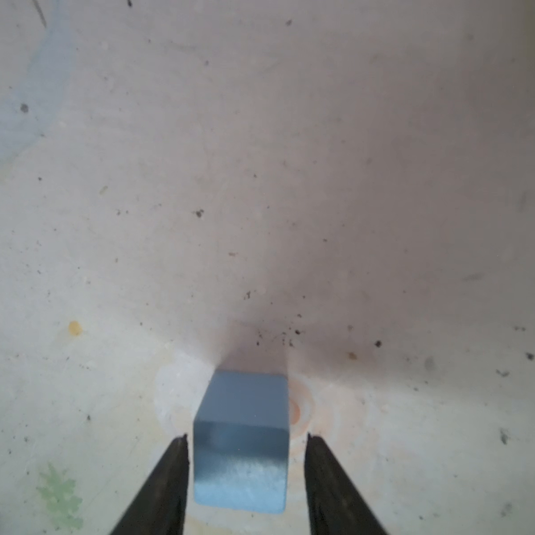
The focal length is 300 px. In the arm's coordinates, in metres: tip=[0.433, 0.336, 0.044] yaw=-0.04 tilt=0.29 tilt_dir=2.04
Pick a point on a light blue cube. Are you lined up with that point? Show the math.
Light blue cube: at (241, 435)
Going straight down, the gripper lands at: (243, 454)
Error right in the picture ≈ 0.000 m
Error up in the picture ≈ 0.010 m
Picture right, in the arm's axes = (cos(yaw), sin(yaw)) = (cos(-0.04), sin(-0.04)) = (0.999, -0.040)
Picture up, in the arm's axes = (-sin(yaw), cos(yaw)) = (0.040, 0.999)
Move = error right × picture right + error up × picture up = 0.000 × (0.999, -0.040) + 0.010 × (0.040, 0.999) = (0.000, 0.010) m
Goal = tip + move = (0.433, 0.336) + (0.000, 0.010) = (0.433, 0.346) m
Distance to move = √(0.000² + 0.010²) = 0.010 m
Lined up (within 0.02 m)? 0.010 < 0.02, so yes
